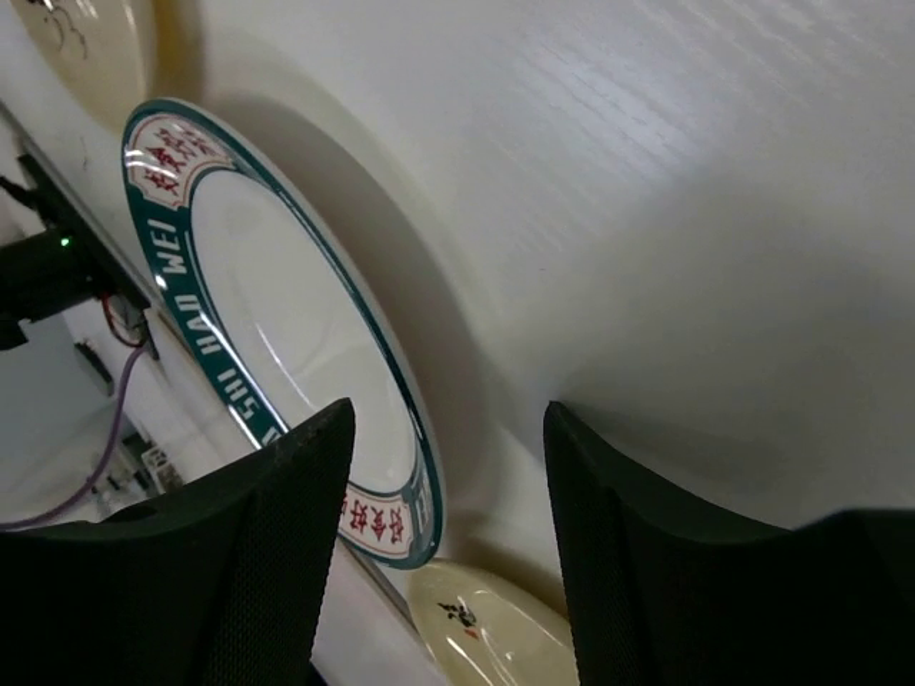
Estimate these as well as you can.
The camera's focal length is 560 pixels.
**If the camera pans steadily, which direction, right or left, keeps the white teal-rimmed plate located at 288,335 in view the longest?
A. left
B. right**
A

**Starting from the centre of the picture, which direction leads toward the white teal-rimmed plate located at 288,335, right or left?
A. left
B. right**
A

